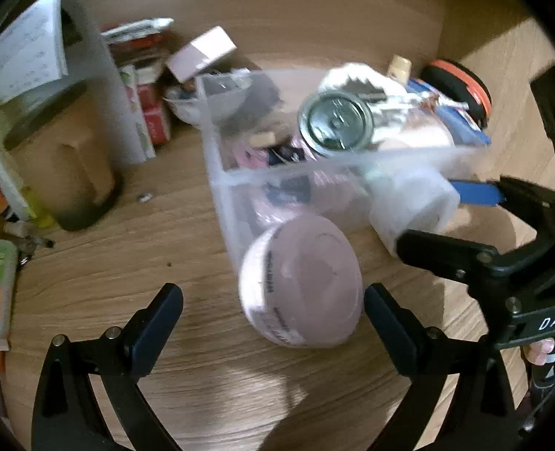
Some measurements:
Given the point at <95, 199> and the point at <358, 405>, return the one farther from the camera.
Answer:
The point at <95, 199>
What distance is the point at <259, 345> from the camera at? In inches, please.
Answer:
4.5 in
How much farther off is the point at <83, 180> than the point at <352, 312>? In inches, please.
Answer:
1.1 in
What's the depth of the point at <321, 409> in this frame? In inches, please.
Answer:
3.6 in
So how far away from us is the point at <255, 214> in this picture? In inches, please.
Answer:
4.0 in
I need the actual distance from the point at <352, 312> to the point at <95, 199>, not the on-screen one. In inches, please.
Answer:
7.9 in
